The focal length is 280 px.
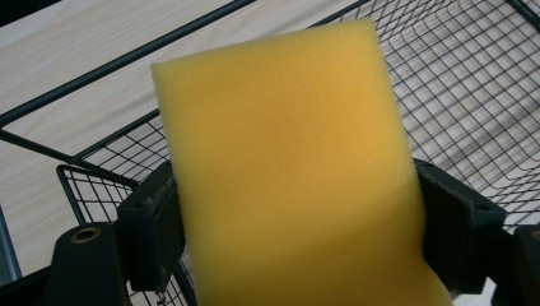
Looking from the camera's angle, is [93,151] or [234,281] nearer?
[234,281]

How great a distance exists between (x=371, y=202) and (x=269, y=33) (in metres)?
0.207

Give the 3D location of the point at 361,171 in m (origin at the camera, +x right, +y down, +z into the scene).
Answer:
(0.025, 0.005, 0.078)

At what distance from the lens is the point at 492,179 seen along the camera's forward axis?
0.681 feet

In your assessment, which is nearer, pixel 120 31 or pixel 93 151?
pixel 93 151

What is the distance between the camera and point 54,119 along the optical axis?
0.230 meters

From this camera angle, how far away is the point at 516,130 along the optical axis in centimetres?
21.7

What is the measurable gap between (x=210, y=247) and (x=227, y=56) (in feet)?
0.172

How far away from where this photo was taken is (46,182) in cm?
21.6

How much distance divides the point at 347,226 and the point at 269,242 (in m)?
0.022

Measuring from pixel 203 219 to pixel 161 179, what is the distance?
17 millimetres

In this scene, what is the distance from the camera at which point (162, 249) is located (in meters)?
0.068

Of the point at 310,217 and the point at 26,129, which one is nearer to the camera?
the point at 310,217

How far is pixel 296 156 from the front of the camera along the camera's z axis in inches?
3.01

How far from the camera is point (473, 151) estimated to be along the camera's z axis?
0.214 metres

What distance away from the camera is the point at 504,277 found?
0.062 metres

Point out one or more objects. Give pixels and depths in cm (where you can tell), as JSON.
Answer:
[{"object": "sponge", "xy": [293, 166], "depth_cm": 7.6}, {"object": "mesh floor", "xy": [471, 96]}]

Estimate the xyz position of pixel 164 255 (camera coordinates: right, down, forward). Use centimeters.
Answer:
(-2.6, 2.6, 6.9)
